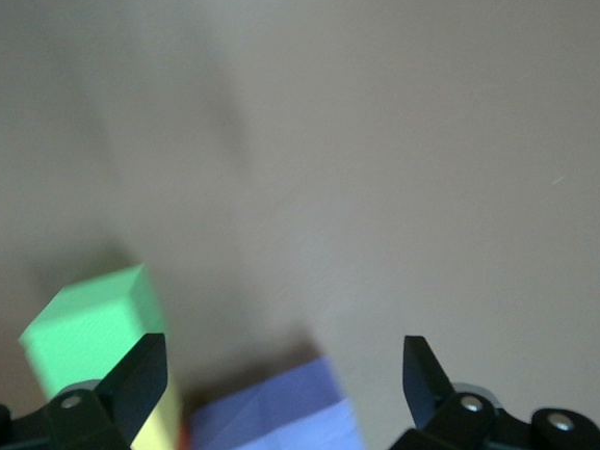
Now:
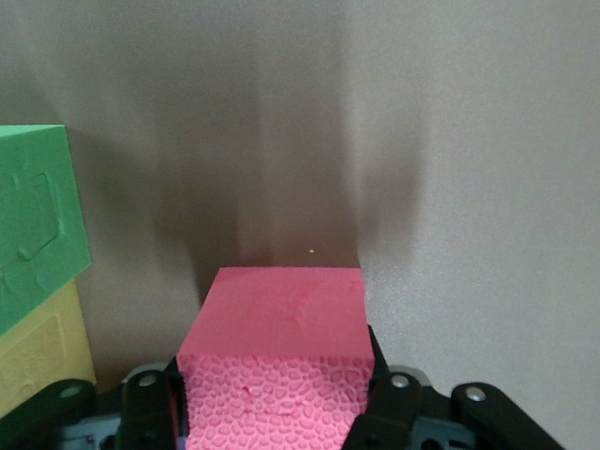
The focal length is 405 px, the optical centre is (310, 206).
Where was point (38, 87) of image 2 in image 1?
[122, 256]
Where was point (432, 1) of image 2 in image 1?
[303, 169]
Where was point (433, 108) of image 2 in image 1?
[317, 213]
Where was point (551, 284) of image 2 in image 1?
[397, 274]
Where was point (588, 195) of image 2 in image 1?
[397, 230]
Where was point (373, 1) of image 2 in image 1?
[277, 176]
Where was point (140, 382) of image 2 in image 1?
on the gripper
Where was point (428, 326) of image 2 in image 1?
[348, 314]
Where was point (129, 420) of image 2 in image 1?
on the gripper
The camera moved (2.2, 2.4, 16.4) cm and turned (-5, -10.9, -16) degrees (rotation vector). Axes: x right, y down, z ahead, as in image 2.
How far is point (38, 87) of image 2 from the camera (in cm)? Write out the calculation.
In image 1: (122, 256)
Lens distortion: small
Corrected for the turn = (122, 256) rotated by (5, 10.9, 16) degrees = (207, 179)
Disparity in x = 207 - 38 = 169 px
Pixels from centre = 207 - 310 = -103 px
Depth = (focal length × move right - pixels from centre × move ahead) / disparity = (405 × 2.2 - (-103) × 16.4) / 169 = (891 - (-1689.2)) / 169 = 2580.2 / 169 = 15.3 cm
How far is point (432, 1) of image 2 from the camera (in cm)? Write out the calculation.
In image 1: (303, 169)
Lens distortion: small
Corrected for the turn = (303, 169) rotated by (5, 10.9, 16) degrees = (396, 143)
Disparity in y = 143 - 1 = 142 px
Pixels from centre = 143 - 206 = -63 px
Depth = (focal length × move down - pixels from centre × move ahead) / disparity = (405 × 2.4 - (-63) × 16.4) / 142 = (972 - (-1033.2)) / 142 = 2005.2 / 142 = 14.1 cm
